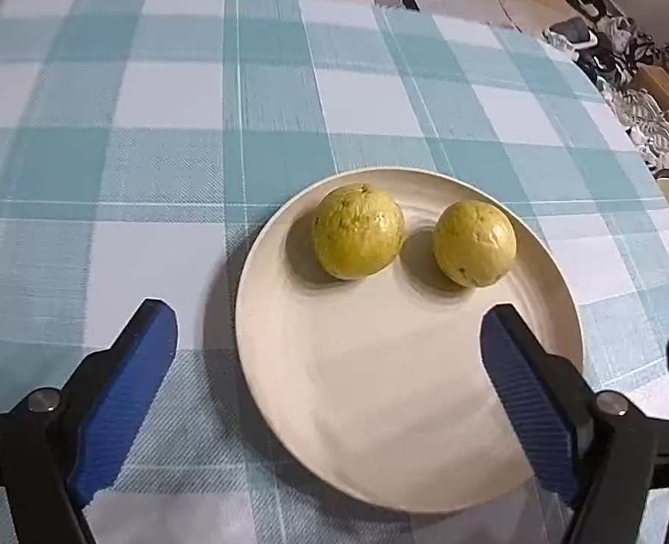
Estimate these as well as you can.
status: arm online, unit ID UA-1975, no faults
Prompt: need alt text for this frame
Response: Two round yellow-green fruits on a cream plate, seen between gripper fingers over a checked tablecloth.

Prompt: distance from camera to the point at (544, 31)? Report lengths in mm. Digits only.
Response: 1628

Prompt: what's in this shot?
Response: A wrist-camera view of a cream plate holding two round yellowish fruits on a teal-and-white checked cloth, with black and blue gripper fingers at the sides and clutter in the far corner.

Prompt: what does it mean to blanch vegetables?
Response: Boil briefly, then chill in ice water

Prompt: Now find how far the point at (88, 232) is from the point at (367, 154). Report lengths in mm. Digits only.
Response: 216

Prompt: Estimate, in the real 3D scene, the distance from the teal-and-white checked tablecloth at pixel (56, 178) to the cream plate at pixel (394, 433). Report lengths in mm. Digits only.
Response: 273

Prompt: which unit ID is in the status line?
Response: The unit ID is UA-1975.

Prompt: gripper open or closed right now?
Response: Open

